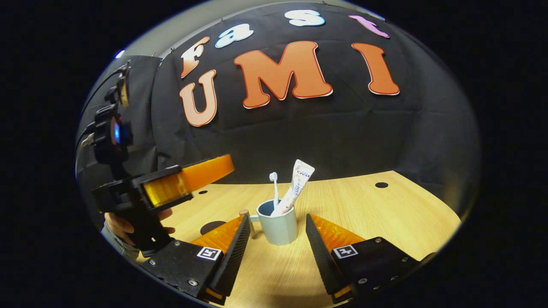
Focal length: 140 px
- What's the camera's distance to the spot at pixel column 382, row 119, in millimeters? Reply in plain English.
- Relative to the camera, the spot at pixel column 382, row 119 sits at a depth of 395 millimeters.
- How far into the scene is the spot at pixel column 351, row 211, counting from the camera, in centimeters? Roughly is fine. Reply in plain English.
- In this image, the depth of the spot at pixel column 351, row 211 is roughly 31 centimeters.
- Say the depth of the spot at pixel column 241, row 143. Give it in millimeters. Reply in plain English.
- The range from the camera to the spot at pixel column 241, row 143 is 593 millimeters.
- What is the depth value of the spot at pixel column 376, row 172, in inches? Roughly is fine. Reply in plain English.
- The estimated depth of the spot at pixel column 376, row 172 from the camera is 20 inches.
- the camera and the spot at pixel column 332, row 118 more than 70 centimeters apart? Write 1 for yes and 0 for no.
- 0
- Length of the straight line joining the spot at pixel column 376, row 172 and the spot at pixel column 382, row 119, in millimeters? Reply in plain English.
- The spot at pixel column 376, row 172 and the spot at pixel column 382, row 119 are 270 millimeters apart.
